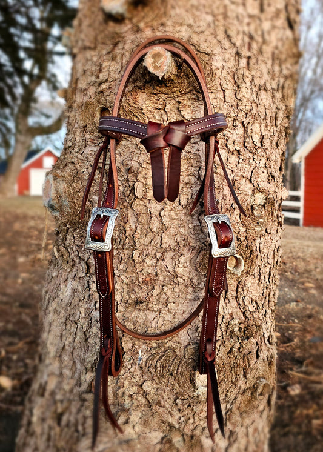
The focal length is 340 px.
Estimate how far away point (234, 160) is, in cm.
47.7
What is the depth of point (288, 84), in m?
0.50
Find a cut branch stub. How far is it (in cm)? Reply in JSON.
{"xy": [160, 62], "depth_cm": 42.3}
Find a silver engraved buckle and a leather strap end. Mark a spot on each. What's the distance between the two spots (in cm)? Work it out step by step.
Silver engraved buckle: at (109, 229), depth ~ 42.7 cm
Leather strap end: at (214, 391), depth ~ 45.5 cm
Gap across the image ~ 25.8 cm
Depth gap = 45.5 - 42.7 = 2.8 cm
Straight-line distance = sqrt(gap across the image**2 + depth gap**2) = sqrt(25.8**2 + 2.8**2) = 26.0 cm
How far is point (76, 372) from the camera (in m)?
0.52
